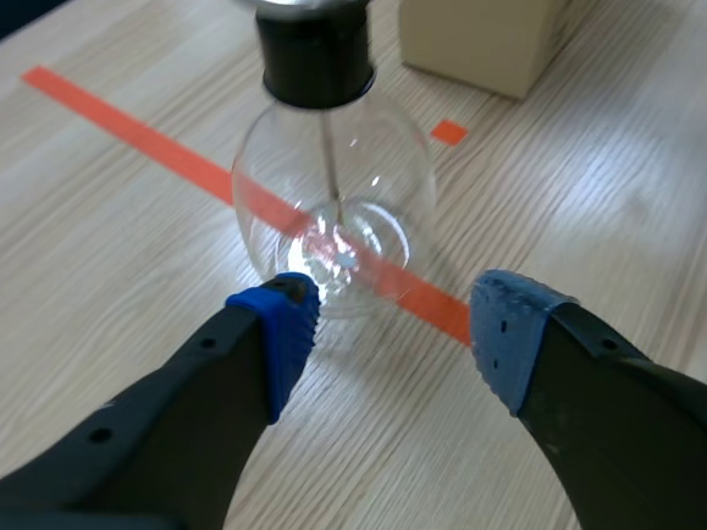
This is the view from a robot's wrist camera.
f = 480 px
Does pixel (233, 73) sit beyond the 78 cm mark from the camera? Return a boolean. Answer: False
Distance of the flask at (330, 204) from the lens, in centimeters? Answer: Roughly 18 cm from the viewpoint.
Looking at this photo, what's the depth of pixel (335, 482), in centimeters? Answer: Looks like 20 cm.
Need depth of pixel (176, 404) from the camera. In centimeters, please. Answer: That's 8 cm.
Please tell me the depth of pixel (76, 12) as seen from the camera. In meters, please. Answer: About 0.42 m.
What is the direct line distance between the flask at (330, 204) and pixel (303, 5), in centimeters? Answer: Somewhere around 7 cm.
